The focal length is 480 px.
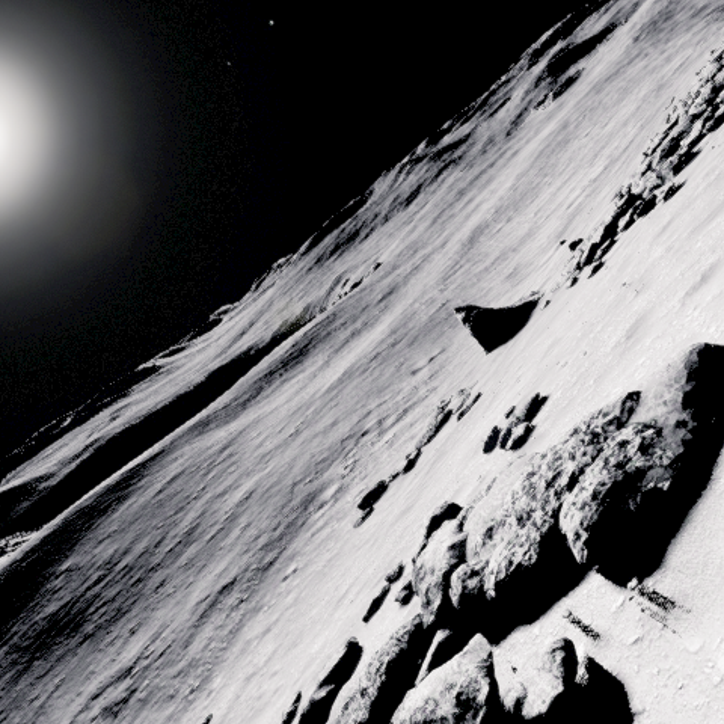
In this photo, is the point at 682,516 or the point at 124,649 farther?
the point at 124,649

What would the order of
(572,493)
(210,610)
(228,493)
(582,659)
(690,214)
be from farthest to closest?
1. (228,493)
2. (210,610)
3. (690,214)
4. (572,493)
5. (582,659)

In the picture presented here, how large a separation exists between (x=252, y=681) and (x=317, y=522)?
735 centimetres

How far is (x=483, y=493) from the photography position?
632 cm

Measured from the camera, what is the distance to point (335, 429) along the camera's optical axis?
28106mm

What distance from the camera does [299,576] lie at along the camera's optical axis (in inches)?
665

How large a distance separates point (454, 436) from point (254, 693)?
824 centimetres

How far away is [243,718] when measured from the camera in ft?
37.2

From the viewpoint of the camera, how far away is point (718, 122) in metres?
11.4

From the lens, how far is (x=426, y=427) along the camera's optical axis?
59.2 feet

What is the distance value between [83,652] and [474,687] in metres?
35.6

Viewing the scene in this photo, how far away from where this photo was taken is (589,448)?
3.86m

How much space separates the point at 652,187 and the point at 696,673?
13537 millimetres

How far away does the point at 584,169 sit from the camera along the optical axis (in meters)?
34.1

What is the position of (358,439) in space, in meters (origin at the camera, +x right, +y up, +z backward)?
(-0.17, -3.96, -24.44)

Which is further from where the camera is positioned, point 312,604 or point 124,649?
point 124,649

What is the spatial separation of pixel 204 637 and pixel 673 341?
21.8 meters

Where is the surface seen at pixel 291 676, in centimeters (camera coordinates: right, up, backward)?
(-153, -693, -1062)

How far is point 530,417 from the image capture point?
26.1 ft

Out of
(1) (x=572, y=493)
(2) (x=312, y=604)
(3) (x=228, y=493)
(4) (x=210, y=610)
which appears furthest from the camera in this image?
(3) (x=228, y=493)

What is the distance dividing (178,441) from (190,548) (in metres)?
35.7

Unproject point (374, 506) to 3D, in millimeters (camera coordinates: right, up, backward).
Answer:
(436, -4745, -15804)

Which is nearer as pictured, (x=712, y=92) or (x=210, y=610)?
(x=712, y=92)
